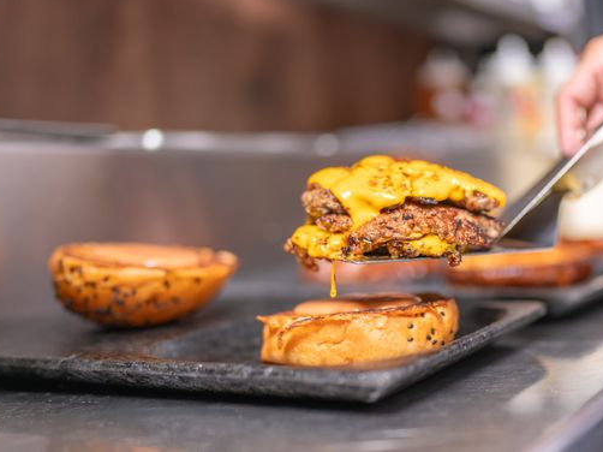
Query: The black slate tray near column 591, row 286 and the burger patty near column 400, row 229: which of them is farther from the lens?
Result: The black slate tray
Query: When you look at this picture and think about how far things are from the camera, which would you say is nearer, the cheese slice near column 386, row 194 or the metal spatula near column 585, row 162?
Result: The cheese slice
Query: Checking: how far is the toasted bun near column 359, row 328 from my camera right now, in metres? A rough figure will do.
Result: 0.64m
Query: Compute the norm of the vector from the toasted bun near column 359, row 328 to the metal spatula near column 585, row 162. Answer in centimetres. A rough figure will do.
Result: 23cm
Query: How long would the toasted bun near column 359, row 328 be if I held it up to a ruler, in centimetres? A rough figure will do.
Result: 10cm
